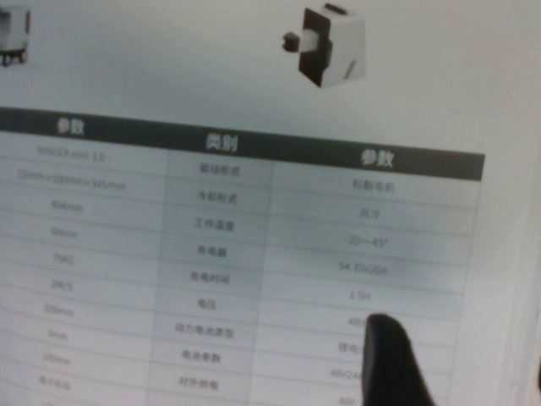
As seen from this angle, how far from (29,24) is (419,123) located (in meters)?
0.129

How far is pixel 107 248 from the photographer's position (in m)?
0.164

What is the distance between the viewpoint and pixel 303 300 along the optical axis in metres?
0.157

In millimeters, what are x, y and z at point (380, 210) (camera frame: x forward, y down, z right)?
(151, -1, 33)

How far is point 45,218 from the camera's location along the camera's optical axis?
16.8cm

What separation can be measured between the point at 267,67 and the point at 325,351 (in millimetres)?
89

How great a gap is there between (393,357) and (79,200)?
114 millimetres

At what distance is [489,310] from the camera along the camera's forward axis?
0.151m

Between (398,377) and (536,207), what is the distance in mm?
86

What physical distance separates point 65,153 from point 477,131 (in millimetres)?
126

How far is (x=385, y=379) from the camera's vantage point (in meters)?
0.088

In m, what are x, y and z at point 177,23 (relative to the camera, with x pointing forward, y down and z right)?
(0.161, -0.060, -0.028)

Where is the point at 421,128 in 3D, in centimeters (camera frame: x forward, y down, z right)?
(14.9, -2.5, 4.4)

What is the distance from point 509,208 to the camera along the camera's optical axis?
0.486ft

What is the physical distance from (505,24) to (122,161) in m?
0.119

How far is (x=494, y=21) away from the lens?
14.5 centimetres

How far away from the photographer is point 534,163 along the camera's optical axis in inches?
5.79

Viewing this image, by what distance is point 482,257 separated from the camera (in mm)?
149
